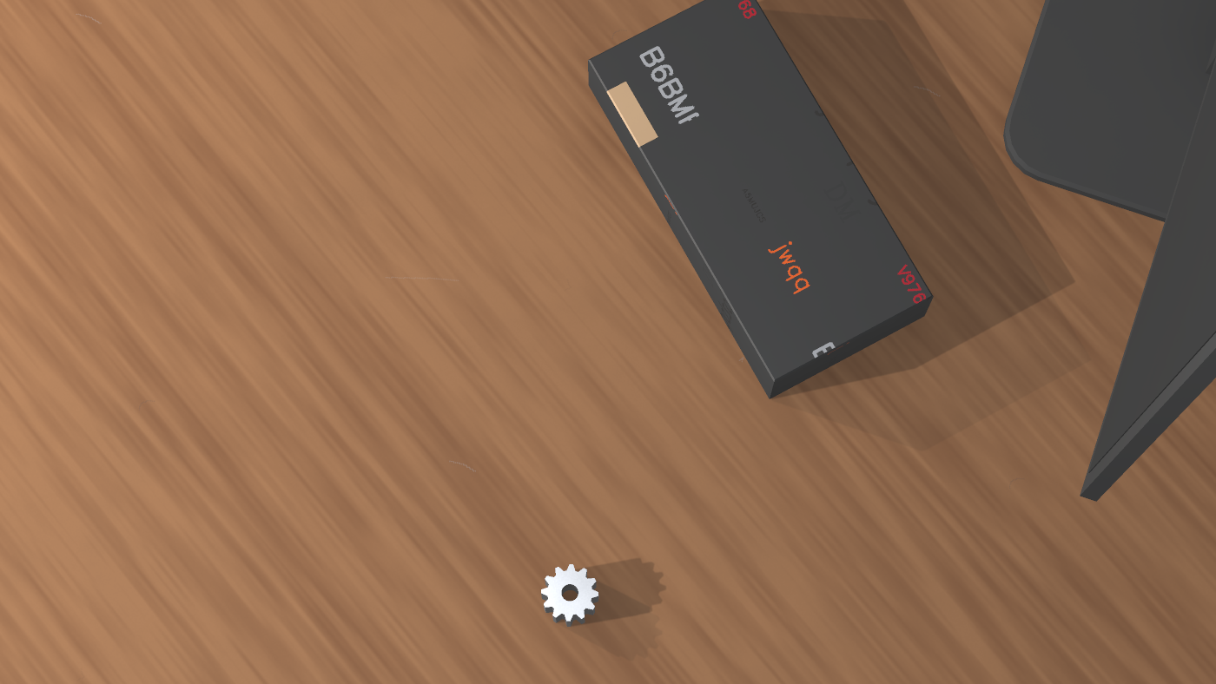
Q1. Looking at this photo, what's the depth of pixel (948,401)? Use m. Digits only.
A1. 1.36

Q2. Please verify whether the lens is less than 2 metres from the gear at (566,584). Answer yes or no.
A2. yes

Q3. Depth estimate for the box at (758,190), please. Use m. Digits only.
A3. 1.35

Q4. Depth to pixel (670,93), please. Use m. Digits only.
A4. 1.36

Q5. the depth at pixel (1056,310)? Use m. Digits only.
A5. 1.38

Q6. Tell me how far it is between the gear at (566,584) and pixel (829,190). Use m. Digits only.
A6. 0.24

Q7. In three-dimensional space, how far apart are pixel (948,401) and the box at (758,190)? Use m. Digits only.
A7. 0.15

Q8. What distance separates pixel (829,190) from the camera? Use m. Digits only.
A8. 1.35

